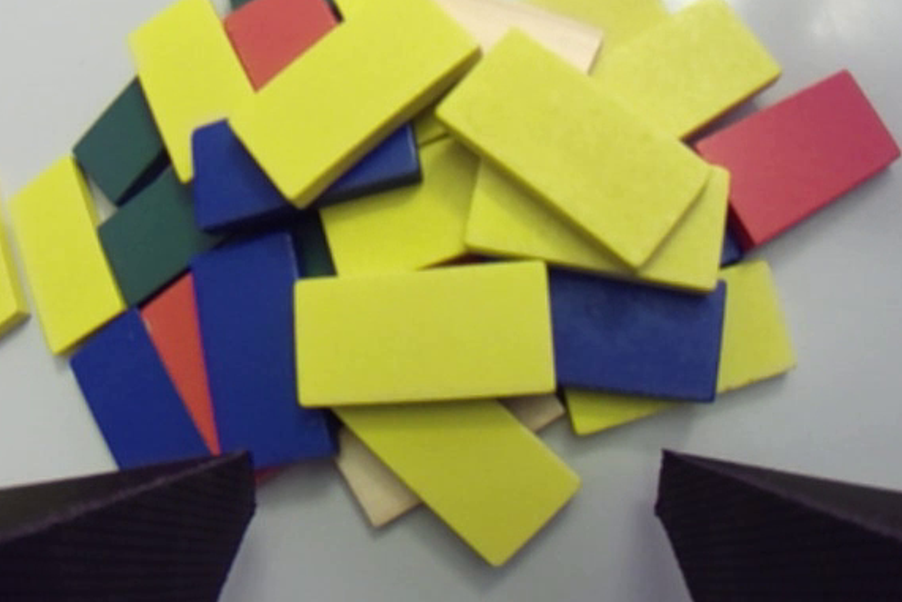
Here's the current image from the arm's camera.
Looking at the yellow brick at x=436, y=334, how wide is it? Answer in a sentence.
I'd put it at 0.8 inches.
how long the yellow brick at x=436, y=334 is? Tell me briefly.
Looks like 1.6 inches.
